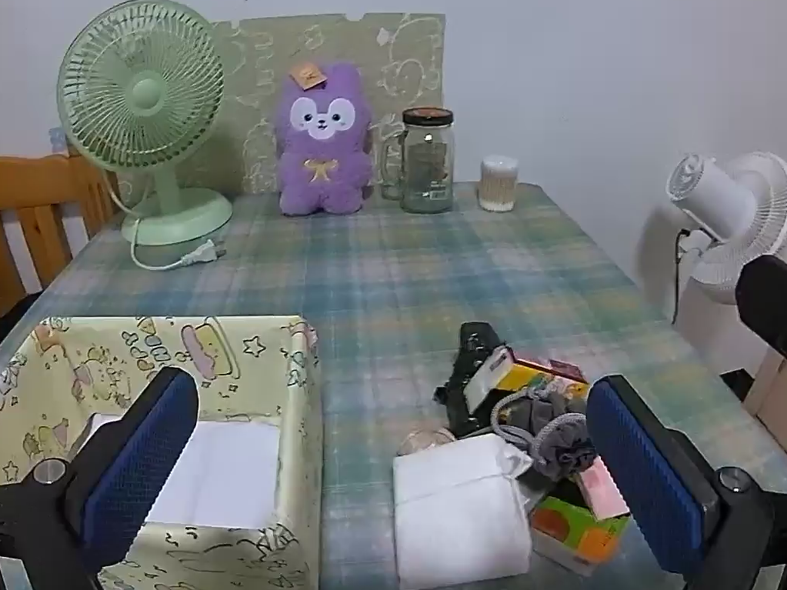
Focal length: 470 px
In the wrist camera image, does the mint-green desk fan located at (142, 79) need to be moved right or left to be at the purple plush bunny? Right
With the yellow cartoon-printed fabric box located at (74, 371) as the destination, does the white fan located at (749, 204) travel closer to the camera or farther from the camera? Closer
Toward which side of the frame must the yellow cartoon-printed fabric box located at (74, 371) be moved to get to the white fan located at (749, 204)? Say left or right. Right
Vertically in the image, from the yellow cartoon-printed fabric box located at (74, 371) to the white fan located at (749, 204): up or down? Up
